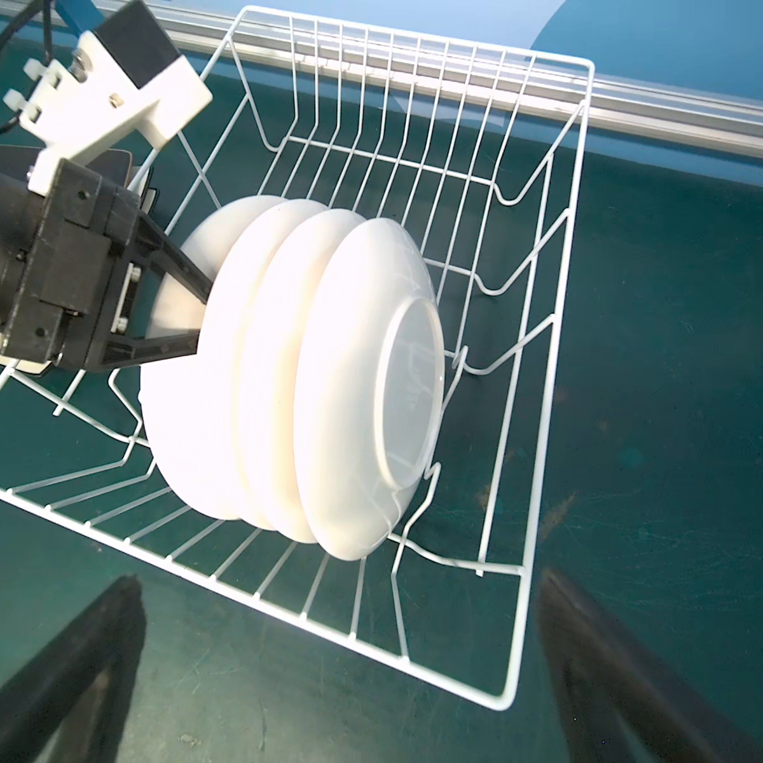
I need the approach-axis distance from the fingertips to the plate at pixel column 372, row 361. 13.3 cm along the approach axis.
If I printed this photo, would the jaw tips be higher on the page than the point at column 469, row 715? Yes.
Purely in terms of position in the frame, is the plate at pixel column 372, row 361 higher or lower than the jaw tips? The plate at pixel column 372, row 361 is higher in the frame.
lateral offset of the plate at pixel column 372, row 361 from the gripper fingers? 2.4 cm to the right.
